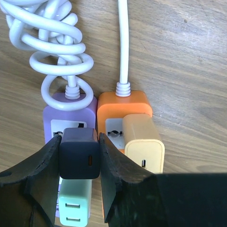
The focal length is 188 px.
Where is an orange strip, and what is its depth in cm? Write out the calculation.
Location: (124, 101)
Edges: (97, 113), (147, 98)
Size in pixels = sqrt((147 - 97)^2 + (113 - 98)^2) = 52 px
Physical size ≈ 4.8 cm
Distance from the camera = focal length * physical size / size in pixels = 188 * 4.8 / 52 = 17.4 cm
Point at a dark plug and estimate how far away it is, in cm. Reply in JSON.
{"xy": [78, 142], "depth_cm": 12.6}
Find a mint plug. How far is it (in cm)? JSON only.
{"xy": [73, 201], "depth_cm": 15.3}
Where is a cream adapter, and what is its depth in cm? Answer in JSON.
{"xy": [143, 142], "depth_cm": 12.8}
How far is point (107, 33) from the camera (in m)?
0.166
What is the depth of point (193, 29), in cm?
15.8
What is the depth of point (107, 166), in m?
0.091
